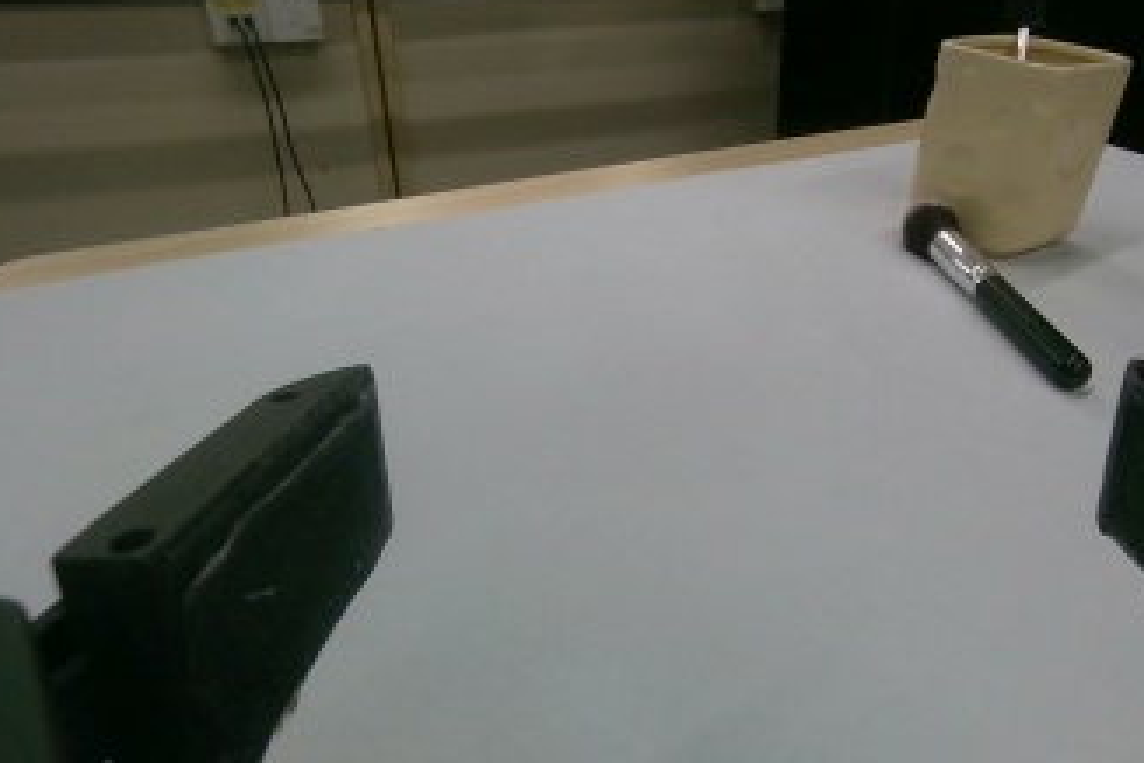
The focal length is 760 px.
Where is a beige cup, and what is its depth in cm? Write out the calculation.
Position in the image: (1016, 127)
Opposite edges: (926, 124), (1096, 163)
Apparent span = √((1096 − 926)² + (163 − 124)²) = 174 px
Real span ≈ 9.6 cm
Depth = focal length × real span ÷ apparent span = 760 × 9.6 ÷ 174 = 41.9 cm
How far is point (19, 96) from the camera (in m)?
1.132
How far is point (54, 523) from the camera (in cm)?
23.9
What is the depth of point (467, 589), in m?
0.223
